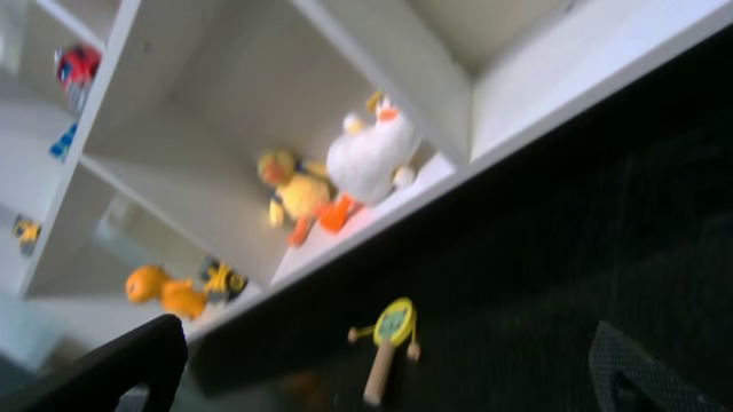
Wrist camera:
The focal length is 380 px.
> Given the gripper's current pointing direction, how far ahead of the fingertips is the yellow duck at (x=296, y=177)? (in cm) No need to be exact. Digits only.
39
> Should the TCP slide left or right to align with the yellow duck at (x=296, y=177)?
left
